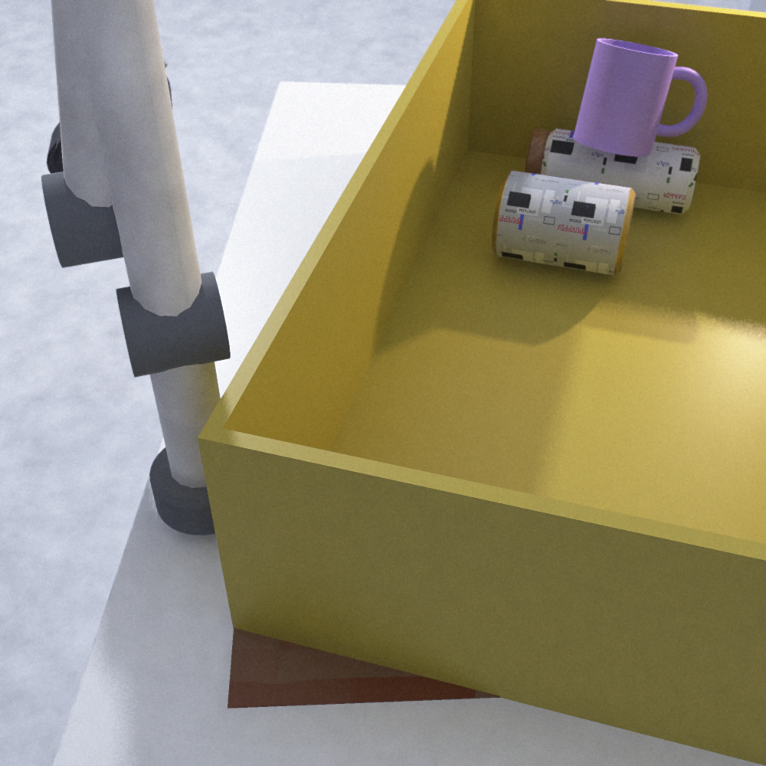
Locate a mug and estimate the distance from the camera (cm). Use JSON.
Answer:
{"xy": [632, 98], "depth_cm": 87.1}

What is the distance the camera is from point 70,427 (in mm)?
1656

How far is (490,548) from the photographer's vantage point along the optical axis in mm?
525

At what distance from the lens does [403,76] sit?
2509 millimetres

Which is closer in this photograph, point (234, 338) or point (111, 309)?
point (234, 338)

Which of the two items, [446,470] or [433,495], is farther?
[446,470]

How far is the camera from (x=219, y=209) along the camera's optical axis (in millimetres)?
2102

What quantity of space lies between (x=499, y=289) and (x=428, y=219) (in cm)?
9.9

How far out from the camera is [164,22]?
108.04 inches

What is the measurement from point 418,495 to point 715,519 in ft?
0.932

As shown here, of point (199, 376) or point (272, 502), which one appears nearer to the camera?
point (272, 502)

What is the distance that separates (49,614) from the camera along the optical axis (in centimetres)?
139.9

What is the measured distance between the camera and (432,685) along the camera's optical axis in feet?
2.028

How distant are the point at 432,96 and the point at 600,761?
53.0 centimetres

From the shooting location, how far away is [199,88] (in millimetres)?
2477

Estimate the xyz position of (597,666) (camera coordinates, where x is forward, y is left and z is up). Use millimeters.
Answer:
(565, -116, -152)

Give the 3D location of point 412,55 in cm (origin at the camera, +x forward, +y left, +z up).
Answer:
(259.1, -7.3, 80.8)

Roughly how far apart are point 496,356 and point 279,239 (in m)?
0.247
